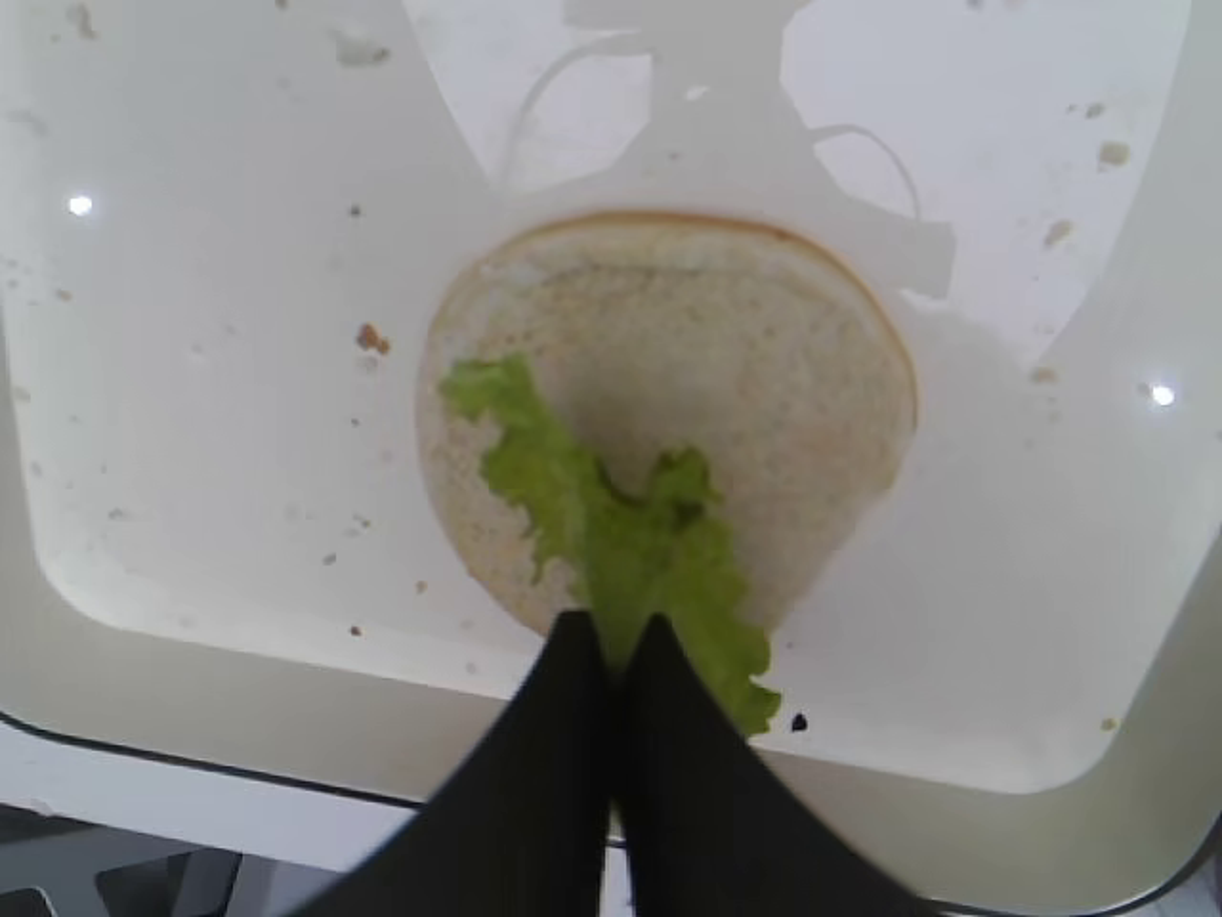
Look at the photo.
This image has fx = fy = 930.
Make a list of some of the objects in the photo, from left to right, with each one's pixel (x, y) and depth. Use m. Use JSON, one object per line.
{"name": "white tray", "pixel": [231, 234], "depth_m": 0.168}
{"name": "round bread slice", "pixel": [753, 348], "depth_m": 0.156}

